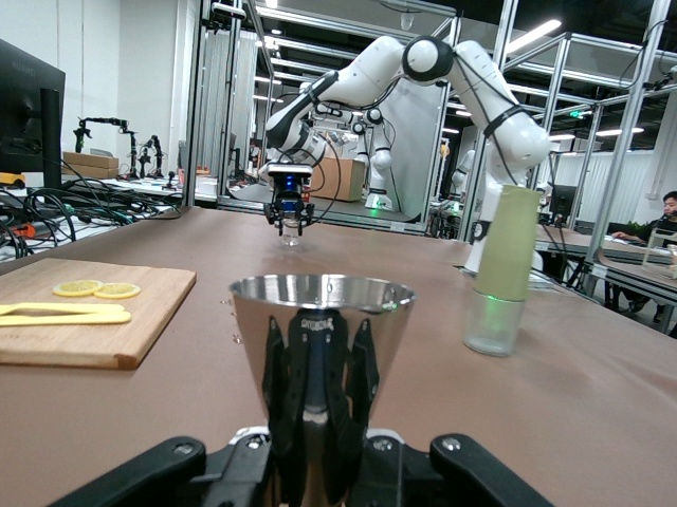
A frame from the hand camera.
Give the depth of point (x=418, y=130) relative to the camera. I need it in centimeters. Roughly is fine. I'd say 277cm.
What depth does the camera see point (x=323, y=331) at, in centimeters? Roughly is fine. About 8cm from the camera.
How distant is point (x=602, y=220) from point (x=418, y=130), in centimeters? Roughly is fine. I get 135cm.
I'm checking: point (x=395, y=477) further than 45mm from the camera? Yes
